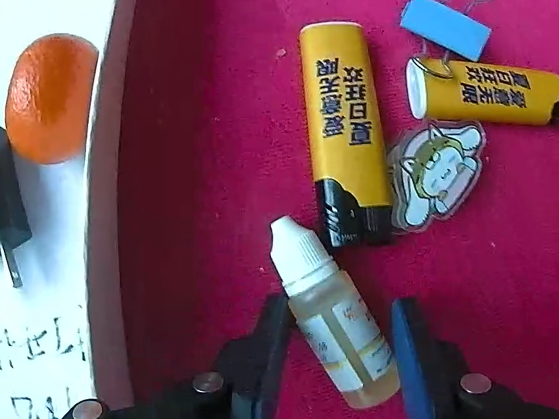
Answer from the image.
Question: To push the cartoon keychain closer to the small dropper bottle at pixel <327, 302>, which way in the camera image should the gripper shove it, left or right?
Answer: Left.

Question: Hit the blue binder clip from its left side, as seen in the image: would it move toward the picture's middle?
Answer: No.

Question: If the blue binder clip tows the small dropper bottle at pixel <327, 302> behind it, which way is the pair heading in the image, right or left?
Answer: Right.

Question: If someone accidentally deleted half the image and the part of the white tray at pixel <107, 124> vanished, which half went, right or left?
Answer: Left.

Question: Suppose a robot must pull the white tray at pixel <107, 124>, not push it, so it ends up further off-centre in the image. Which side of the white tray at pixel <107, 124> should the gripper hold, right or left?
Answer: Left.

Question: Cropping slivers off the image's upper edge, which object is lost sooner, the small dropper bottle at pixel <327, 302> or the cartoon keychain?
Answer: The cartoon keychain.

